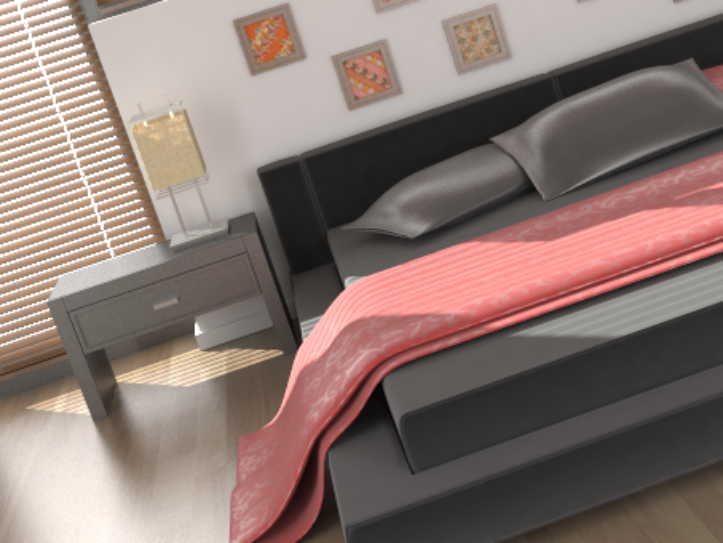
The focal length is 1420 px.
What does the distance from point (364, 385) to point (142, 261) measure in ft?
5.75

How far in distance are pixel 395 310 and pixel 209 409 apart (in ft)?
3.86

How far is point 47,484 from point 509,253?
61.3 inches

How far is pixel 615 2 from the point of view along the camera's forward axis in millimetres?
5011

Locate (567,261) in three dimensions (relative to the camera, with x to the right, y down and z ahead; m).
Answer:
(0.49, -0.02, 3.33)

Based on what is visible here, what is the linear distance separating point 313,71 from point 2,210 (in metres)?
1.26

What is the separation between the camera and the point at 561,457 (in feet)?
8.96

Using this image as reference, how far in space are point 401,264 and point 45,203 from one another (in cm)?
176

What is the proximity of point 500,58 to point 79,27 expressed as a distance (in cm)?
151

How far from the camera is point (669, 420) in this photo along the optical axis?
108 inches

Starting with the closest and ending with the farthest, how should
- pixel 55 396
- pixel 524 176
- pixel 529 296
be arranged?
pixel 529 296, pixel 524 176, pixel 55 396

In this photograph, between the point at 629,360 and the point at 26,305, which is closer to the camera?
the point at 629,360

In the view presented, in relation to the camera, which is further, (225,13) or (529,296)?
(225,13)

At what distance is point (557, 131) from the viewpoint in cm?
433

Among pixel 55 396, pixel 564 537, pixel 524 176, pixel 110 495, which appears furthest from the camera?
pixel 55 396

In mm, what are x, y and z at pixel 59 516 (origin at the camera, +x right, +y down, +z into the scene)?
(-810, 660, 3910)

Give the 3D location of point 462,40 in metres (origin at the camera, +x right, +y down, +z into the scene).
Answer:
(0.36, -0.82, 4.99)

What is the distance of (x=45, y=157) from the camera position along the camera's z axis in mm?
5213

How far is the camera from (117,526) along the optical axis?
3.69 metres

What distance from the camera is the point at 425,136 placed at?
191 inches

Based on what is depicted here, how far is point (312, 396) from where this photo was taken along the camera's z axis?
336 centimetres

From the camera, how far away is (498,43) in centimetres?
500

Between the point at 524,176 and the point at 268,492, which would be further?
the point at 524,176
